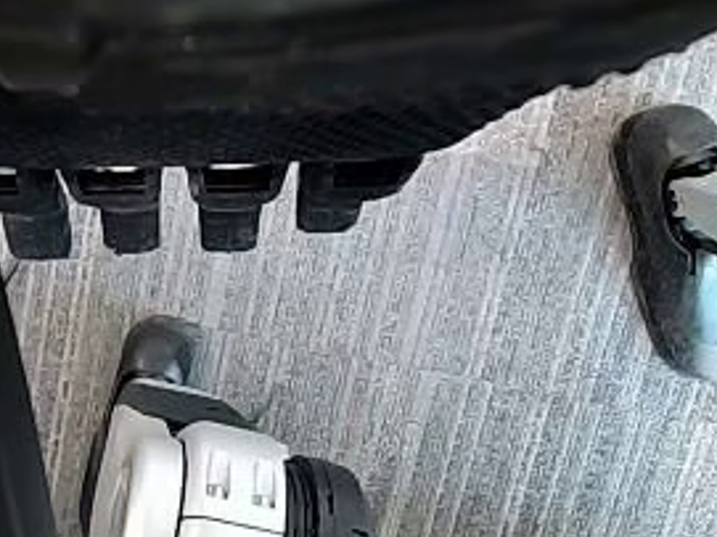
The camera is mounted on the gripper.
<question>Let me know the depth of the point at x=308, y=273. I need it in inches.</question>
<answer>That's 24.8 inches.</answer>
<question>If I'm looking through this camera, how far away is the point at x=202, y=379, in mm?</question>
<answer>The camera is 614 millimeters from the point at x=202, y=379.</answer>
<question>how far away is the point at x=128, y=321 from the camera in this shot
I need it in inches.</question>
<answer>Somewhere near 23.8 inches.</answer>
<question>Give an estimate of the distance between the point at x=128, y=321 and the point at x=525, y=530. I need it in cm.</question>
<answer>Approximately 35.2 centimeters.</answer>
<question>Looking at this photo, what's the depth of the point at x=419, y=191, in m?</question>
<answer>Close to 0.643 meters.</answer>
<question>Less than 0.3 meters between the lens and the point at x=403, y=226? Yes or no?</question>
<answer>No</answer>
